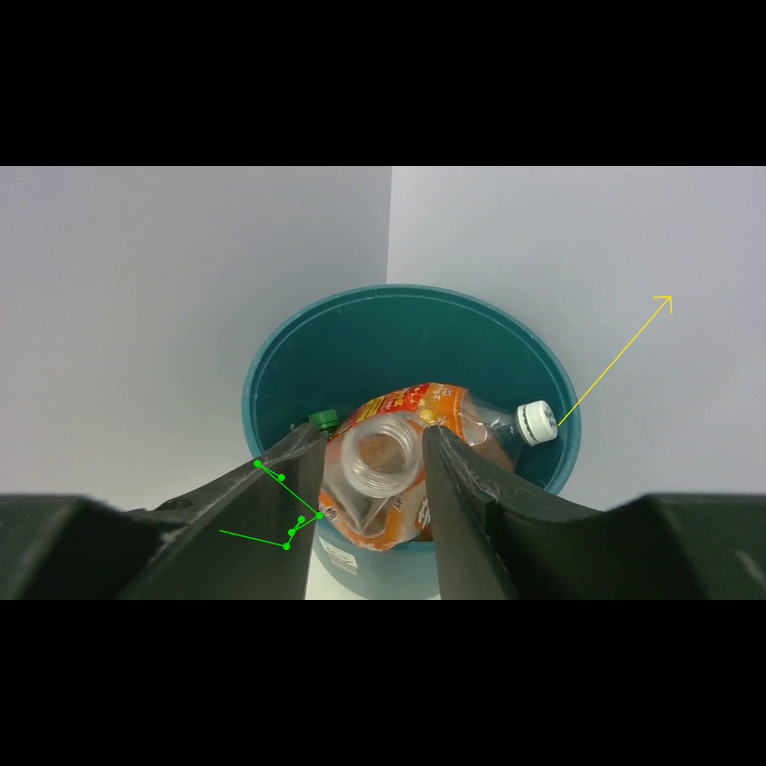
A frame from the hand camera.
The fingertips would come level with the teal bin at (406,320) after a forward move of 211 mm.
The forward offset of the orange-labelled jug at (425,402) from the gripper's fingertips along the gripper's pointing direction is 108 mm.
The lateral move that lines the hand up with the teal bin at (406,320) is 30 mm to the right.
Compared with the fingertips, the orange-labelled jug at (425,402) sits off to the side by 40 mm to the right.
